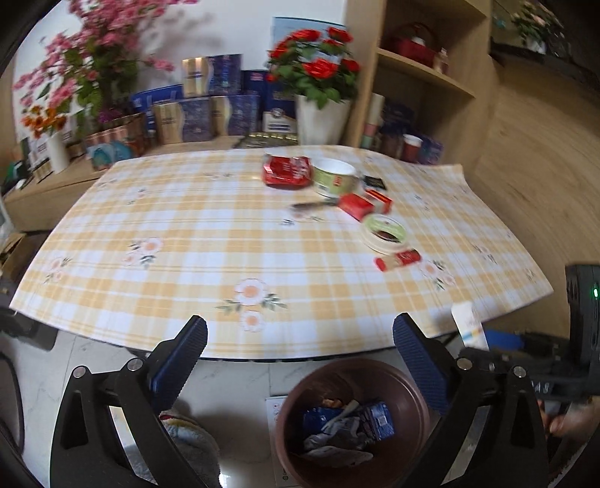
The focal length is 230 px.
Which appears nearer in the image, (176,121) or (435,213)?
(435,213)

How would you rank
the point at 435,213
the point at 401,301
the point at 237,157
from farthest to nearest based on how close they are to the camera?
1. the point at 237,157
2. the point at 435,213
3. the point at 401,301

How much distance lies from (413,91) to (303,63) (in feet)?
2.119

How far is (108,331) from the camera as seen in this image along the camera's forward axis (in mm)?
187

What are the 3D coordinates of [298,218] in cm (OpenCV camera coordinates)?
(0.1, -5.1, 37.5)

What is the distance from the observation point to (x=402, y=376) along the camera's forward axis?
1.114 feet

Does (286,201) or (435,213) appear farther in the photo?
(435,213)

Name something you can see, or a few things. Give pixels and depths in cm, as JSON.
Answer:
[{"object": "green paper cup", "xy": [333, 181], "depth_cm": 41.0}, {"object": "bin", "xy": [408, 398], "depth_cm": 32.4}, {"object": "wooden shelf", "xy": [420, 74], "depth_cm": 57.0}, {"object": "red stick pack", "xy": [398, 259], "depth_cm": 31.8}, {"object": "round lid", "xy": [384, 233], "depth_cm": 34.3}, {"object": "red wrapper", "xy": [287, 171], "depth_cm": 44.1}]

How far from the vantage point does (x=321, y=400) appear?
418mm

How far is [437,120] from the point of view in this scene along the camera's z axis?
2.386 ft

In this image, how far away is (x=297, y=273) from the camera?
0.290m

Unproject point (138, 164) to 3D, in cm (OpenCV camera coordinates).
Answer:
(-45.1, -23.9, 50.4)

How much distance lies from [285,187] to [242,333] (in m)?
0.313

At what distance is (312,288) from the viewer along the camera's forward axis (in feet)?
0.901

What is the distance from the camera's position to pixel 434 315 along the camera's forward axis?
25.9cm

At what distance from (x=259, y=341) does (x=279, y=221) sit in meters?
0.200

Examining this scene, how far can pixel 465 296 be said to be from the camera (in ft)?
0.937

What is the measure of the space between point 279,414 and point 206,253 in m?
0.262
